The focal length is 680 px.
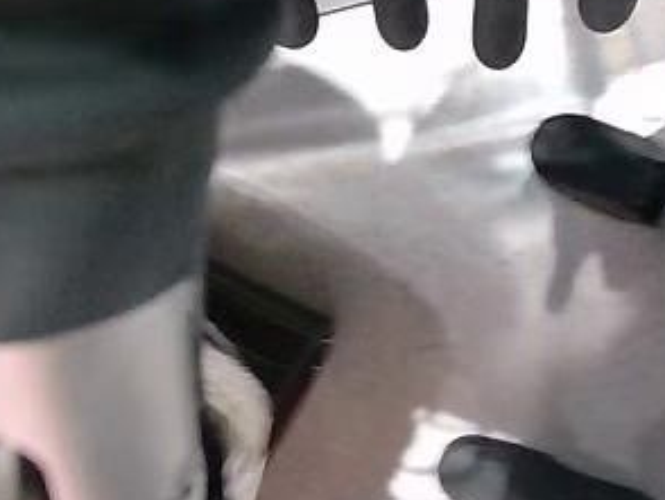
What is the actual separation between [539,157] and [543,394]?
0.725ft

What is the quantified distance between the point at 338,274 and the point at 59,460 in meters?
0.578

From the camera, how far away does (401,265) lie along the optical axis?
644 mm

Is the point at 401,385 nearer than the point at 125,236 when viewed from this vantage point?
No

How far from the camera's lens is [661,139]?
0.573m

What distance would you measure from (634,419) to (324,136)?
1.267 feet

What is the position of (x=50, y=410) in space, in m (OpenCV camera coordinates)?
(-0.030, 0.017, 0.081)

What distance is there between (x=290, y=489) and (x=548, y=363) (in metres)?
0.286

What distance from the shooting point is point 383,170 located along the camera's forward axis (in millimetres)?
637

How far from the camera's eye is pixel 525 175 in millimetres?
604

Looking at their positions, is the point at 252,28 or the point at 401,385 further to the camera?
the point at 401,385

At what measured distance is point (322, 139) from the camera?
25.49 inches

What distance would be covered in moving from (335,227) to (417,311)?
0.110m

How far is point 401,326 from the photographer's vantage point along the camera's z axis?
651 mm

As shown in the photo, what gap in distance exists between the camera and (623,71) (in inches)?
22.64

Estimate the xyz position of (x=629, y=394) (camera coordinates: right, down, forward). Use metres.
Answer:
(0.270, 0.132, 0.602)

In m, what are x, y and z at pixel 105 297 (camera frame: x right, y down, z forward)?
(-0.023, 0.005, 0.077)

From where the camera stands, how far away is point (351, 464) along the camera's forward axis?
0.688 meters

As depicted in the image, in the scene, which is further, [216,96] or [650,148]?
[650,148]

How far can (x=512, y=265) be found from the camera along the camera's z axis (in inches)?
24.34

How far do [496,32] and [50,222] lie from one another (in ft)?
0.447
